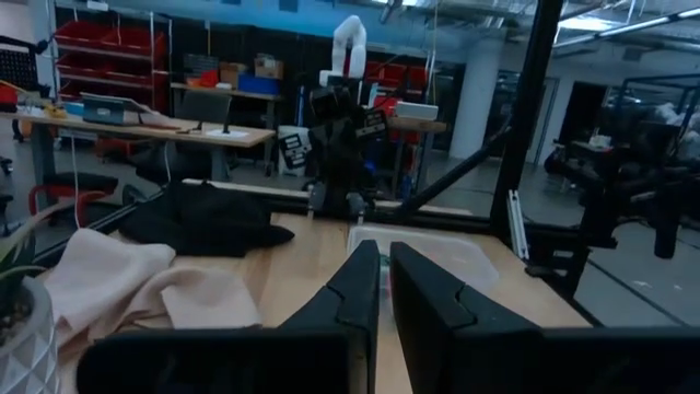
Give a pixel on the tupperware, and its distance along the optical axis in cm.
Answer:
(439, 251), 50.2 cm

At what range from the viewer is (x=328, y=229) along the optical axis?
2.412 feet

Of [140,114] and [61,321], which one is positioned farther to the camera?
[140,114]

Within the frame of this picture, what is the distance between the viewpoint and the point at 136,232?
57.7 cm

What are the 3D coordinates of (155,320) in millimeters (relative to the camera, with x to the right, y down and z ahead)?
(-208, 127, 371)

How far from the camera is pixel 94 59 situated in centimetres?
442.3

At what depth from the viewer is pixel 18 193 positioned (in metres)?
2.828

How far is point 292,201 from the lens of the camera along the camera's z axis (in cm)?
83.2

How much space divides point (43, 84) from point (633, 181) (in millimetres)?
4321

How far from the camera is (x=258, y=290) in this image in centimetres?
47.0

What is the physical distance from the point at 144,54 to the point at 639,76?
6.670 meters

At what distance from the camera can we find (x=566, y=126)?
5.121m

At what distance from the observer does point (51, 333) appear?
0.198m

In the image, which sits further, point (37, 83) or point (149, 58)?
point (149, 58)

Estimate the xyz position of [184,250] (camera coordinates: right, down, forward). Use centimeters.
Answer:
(-26.3, 7.8, 55.2)

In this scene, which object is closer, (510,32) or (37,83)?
(37,83)

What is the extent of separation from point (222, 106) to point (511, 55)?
4.170 metres

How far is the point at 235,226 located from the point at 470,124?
16.703ft
